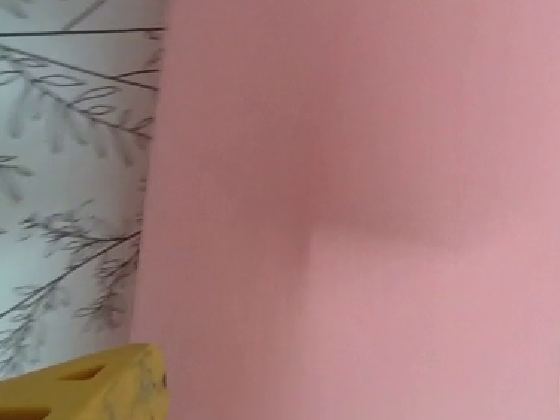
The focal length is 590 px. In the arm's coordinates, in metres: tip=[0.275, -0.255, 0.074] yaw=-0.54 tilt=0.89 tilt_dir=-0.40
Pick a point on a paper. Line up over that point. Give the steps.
Paper: at (447, 121)
Spot straight below the gripper: (205, 284)
Offset right in the picture ≈ 0.044 m
Offset up in the picture ≈ 0.028 m
Picture right, in the arm's axes = (cos(yaw), sin(yaw)) = (cos(-0.54), sin(-0.54)) = (0.858, -0.514)
Picture up, in the arm's axes = (-sin(yaw), cos(yaw)) = (0.514, 0.858)
Move = offset right · picture right + offset up · picture up = 0.044 · (0.858, -0.514) + 0.028 · (0.514, 0.858) = (0.052, 0.001) m
Goal = tip + move = (0.275, -0.255) + (0.052, 0.001) = (0.327, -0.254) m
Length of the move = √(0.052² + 0.001²) = 0.052 m
Lined up before moving (within 0.02 m)? 0.052 ≥ 0.02, so no
